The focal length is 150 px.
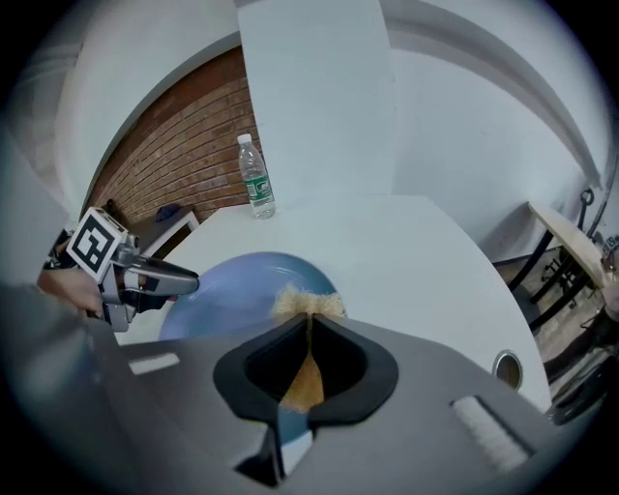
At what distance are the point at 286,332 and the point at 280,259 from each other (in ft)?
0.494

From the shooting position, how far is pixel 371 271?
8.64 inches

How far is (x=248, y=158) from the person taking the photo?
0.315 m

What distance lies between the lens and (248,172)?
1.088 ft

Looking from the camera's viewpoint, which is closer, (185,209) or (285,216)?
(285,216)

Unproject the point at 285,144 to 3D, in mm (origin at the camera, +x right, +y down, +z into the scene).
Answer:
(-74, -297, 387)

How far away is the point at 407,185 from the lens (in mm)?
411

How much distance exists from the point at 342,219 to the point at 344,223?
1.9cm

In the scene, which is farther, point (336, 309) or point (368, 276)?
point (368, 276)

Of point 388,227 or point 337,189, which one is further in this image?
point 337,189

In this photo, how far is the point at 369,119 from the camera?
0.315 m

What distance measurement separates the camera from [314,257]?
0.262 metres

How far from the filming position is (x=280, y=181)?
45.8cm

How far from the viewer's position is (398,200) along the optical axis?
39.8cm

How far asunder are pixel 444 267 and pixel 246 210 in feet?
1.856

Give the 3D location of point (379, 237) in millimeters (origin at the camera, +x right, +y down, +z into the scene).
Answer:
(140, -12, 279)

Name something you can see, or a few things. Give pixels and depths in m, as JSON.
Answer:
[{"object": "yellow sponge", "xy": [308, 303], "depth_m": 0.116}]

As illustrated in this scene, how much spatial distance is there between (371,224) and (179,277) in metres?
0.374
